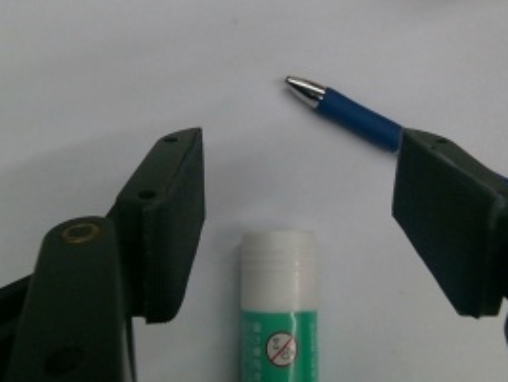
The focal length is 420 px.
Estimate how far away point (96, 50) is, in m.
0.16
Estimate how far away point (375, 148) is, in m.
0.18
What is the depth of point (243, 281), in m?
0.14
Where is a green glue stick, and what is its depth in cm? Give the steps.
Pixel: (277, 260)
Edge pixels: (241, 308), (316, 308)
Apparent size = 316 - 241 = 75 px
True size: about 2.4 cm
Distance from the camera = focal length * true size / apparent size = 420 * 2.4 / 75 = 13.4 cm
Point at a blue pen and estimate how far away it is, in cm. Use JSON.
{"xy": [361, 121], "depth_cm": 16.8}
